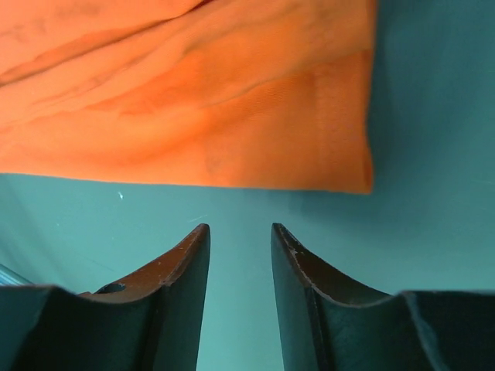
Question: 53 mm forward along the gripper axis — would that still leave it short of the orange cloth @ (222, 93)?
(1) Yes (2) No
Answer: 2

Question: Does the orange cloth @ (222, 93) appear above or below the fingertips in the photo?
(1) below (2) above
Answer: 2

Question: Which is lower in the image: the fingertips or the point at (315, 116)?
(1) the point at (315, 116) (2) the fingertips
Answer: 2

